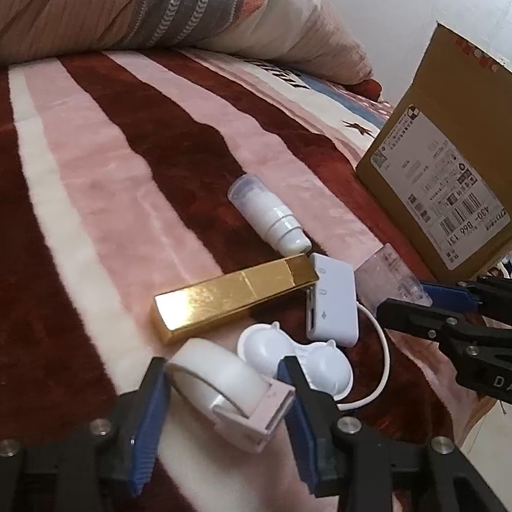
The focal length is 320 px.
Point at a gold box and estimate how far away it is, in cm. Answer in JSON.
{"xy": [234, 296], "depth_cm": 14.6}
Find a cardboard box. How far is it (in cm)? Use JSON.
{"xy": [473, 151], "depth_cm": 17.7}
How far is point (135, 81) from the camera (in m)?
0.306
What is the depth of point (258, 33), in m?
0.446
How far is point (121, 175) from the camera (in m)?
0.191
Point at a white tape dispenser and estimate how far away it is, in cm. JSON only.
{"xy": [226, 394], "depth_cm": 9.5}
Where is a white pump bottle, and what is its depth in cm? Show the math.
Pixel: (273, 215)
Edge pixels: (255, 231), (285, 205)
Span in pixels = √((285 - 255)² + (231 - 205)²) = 40 px
True span ≈ 2.4 cm
Distance = focal length × true span / span in pixels = 320 × 2.4 / 40 = 19.2 cm
